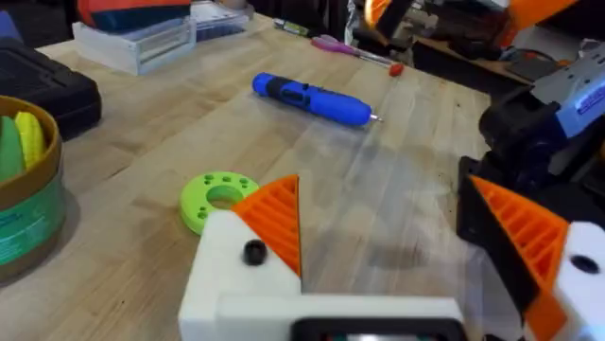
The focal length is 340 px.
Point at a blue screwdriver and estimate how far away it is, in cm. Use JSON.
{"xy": [312, 98], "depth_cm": 56.2}
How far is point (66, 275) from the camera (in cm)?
28.2
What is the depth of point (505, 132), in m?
0.409
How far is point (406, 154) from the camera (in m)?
0.553
